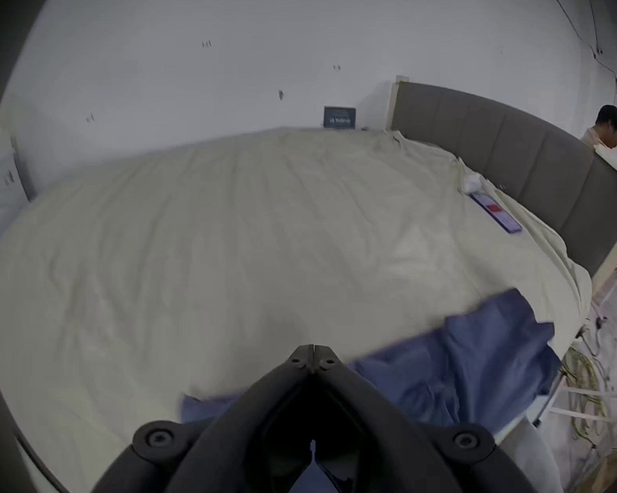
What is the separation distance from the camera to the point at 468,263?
31.1 cm

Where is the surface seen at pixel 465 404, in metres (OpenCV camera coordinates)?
(0.151, 0.153, 0.144)

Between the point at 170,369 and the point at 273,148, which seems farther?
the point at 273,148

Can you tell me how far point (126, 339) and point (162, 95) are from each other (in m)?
1.054

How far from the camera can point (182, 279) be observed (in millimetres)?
262

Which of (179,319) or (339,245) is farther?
(339,245)

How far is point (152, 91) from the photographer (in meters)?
0.688

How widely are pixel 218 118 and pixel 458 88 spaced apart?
4.902 feet

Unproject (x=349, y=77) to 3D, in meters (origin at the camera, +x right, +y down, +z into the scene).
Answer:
(0.198, -0.849, 0.905)

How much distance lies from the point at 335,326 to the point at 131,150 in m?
1.213

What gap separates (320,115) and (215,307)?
107.6 centimetres

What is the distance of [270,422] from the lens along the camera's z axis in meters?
0.056

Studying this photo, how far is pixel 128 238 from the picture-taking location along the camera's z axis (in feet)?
1.030

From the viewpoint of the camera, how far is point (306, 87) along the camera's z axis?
89.8 centimetres

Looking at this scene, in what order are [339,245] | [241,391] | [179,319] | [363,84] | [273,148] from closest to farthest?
[241,391], [179,319], [339,245], [273,148], [363,84]

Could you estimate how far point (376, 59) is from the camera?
855 millimetres

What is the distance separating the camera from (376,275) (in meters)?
0.289

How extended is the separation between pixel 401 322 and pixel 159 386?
0.882 feet

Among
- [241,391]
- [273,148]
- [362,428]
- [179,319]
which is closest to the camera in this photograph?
[362,428]

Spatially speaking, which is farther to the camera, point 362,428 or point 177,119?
point 177,119

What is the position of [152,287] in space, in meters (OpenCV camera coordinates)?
(-0.207, 0.053, 0.246)

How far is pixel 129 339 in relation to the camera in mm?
188

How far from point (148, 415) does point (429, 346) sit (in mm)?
291
